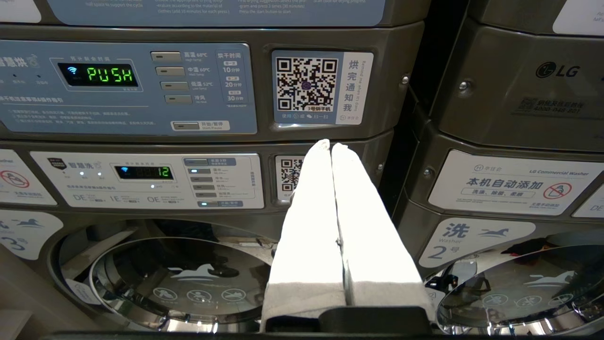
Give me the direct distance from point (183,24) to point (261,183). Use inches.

8.4 in.

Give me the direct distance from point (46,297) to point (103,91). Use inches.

26.4 in.

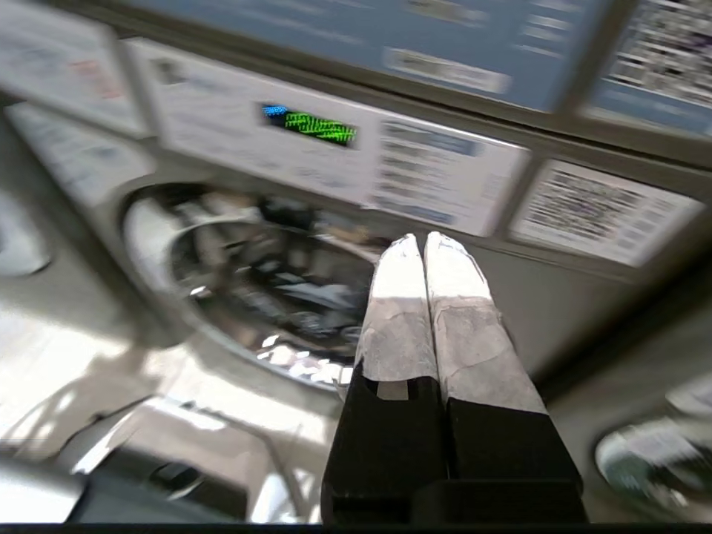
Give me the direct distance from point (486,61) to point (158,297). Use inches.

28.3 in.

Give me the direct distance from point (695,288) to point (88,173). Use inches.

24.4 in.

